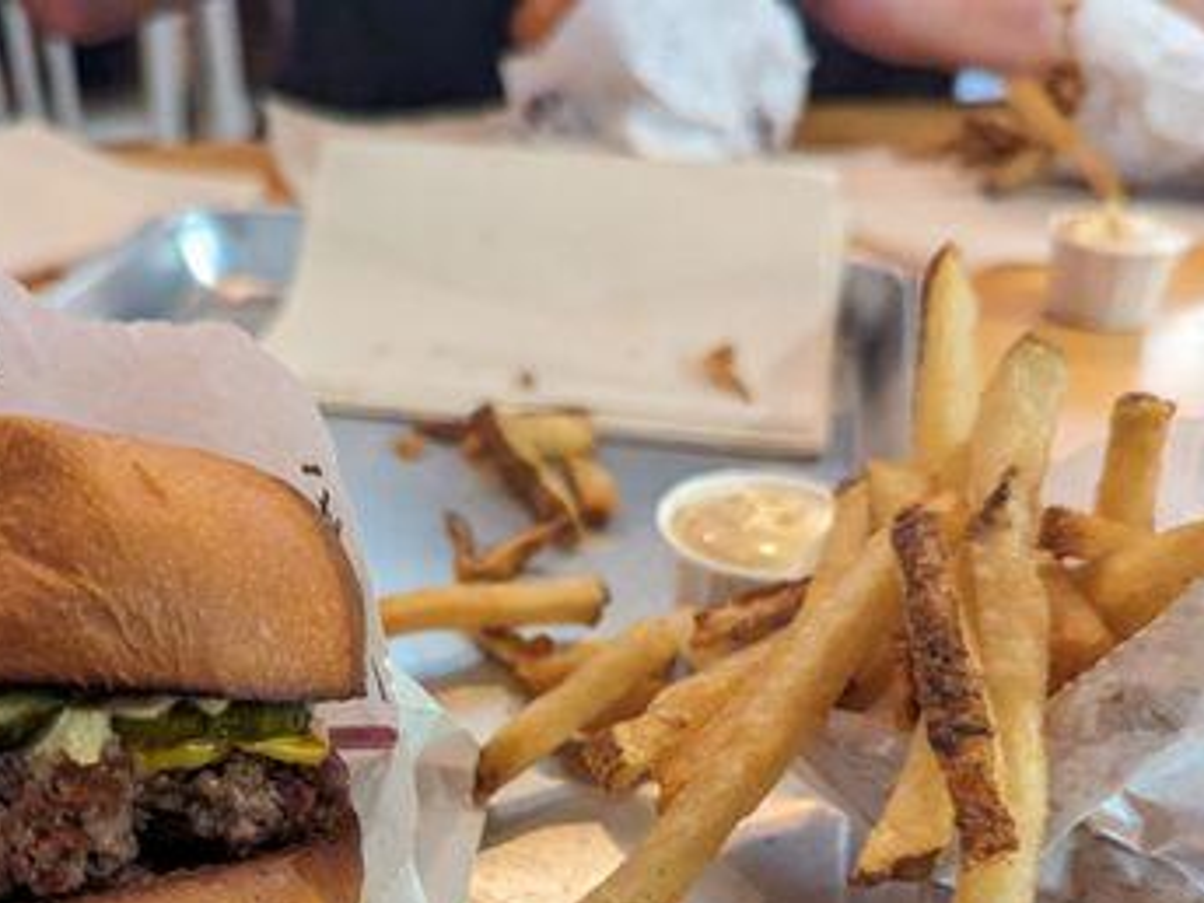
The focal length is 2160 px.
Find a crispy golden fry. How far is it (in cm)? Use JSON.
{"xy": [1020, 740], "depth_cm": 34.5}
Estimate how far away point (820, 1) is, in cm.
85.8
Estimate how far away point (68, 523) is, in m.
0.332
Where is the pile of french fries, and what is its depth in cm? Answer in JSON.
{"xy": [862, 642], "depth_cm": 37.6}
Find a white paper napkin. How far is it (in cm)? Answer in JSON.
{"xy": [572, 288], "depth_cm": 66.0}
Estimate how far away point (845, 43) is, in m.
0.880
